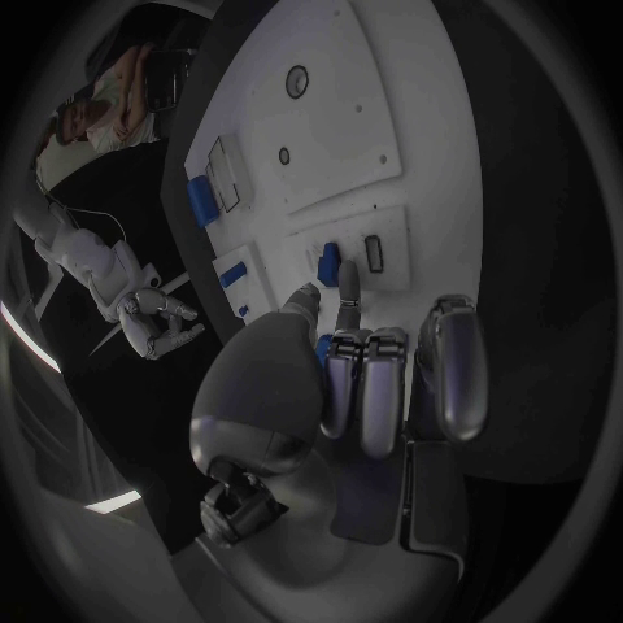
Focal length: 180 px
[request] Which object, the spot at pixel [208, 244] or the small square plate at [377, 234], has more distance to the camera? Answer in a sentence.
[reply] The spot at pixel [208, 244] is deeper.
[request] How far away does the spot at pixel [251, 191] sit from the point where this was shot, in centimeters? Tell me briefly.
[reply] Roughly 17.0 centimetres from the viewpoint.
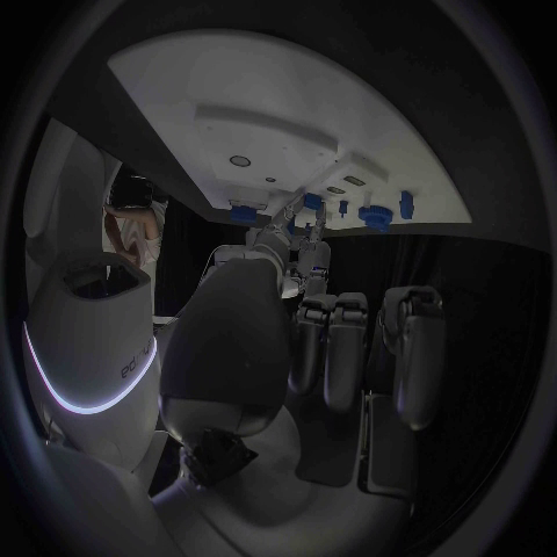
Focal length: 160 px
[request] Which object, the spot at pixel [215, 111] or the spot at pixel [378, 202], has more distance to the camera? Answer in a sentence.
[reply] The spot at pixel [378, 202] is deeper.
[request] How far away does the spot at pixel [229, 161] sit from the point where this was shot, in centimeters? Tell me briefly.
[reply] Roughly 14.0 centimetres from the viewpoint.
